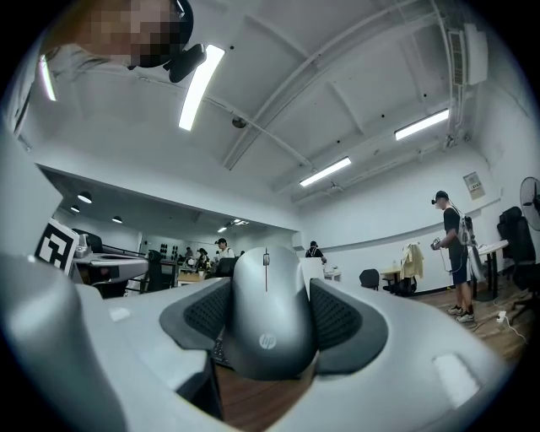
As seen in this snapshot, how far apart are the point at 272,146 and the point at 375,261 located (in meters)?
3.971

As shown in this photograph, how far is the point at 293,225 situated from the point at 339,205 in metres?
1.696

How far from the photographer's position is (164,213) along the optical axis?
4879 mm

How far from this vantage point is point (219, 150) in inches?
111.95

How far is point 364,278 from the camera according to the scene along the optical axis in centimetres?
240.2

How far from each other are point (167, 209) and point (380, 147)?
26.409ft

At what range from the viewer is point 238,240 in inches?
258.00

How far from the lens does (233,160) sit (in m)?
3.040

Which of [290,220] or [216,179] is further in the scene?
[290,220]

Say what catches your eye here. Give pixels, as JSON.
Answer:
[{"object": "grey mouse", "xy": [268, 326]}]

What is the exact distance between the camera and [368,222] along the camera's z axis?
2.995m

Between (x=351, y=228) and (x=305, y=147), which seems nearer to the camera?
(x=305, y=147)

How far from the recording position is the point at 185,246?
538.3 cm

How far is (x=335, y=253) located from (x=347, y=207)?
57.74 inches

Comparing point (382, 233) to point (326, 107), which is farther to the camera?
point (382, 233)

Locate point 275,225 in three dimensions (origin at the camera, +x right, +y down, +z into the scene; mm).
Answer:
(164, 293, 3879)

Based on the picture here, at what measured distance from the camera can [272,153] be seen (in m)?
2.935

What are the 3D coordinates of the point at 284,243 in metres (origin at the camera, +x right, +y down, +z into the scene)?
(0.612, 1.144, 5.240)
